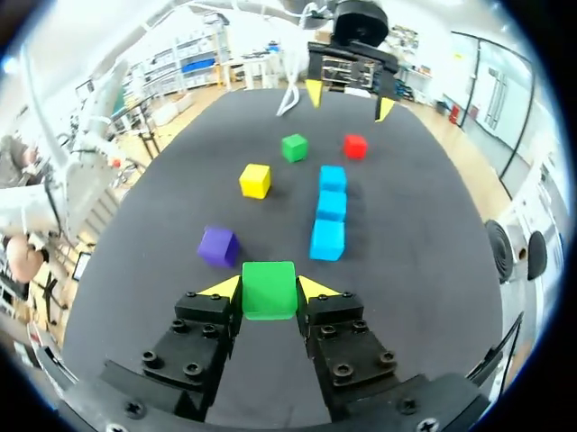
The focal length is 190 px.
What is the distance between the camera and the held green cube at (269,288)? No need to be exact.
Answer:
0.09 m.
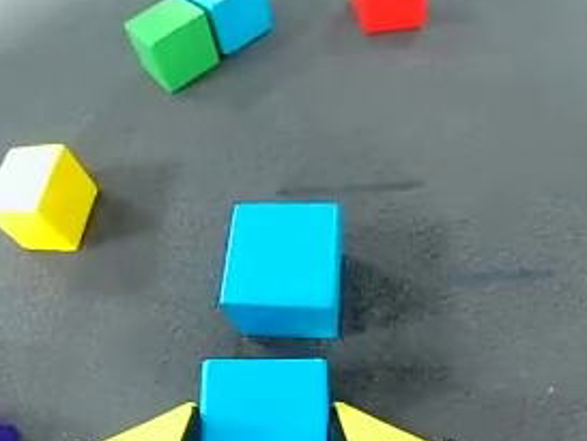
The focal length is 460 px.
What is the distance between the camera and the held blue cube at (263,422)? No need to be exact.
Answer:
0.10 m.
